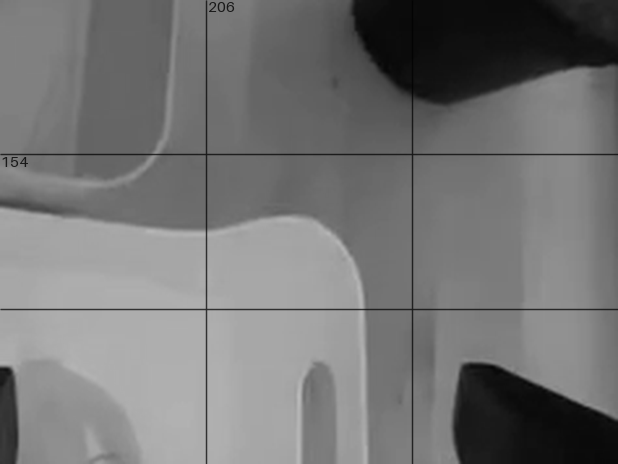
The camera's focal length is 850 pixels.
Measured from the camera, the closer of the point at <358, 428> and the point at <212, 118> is the point at <358, 428>.
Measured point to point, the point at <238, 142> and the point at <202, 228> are 4.1 centimeters apart.
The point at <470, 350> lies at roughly 37.2 centimeters from the camera.
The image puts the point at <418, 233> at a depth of 37.5 centimeters.
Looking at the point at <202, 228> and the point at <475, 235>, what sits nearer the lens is the point at <202, 228>.
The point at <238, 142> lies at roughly 34.1 centimeters from the camera.
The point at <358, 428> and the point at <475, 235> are 16.3 centimeters apart.
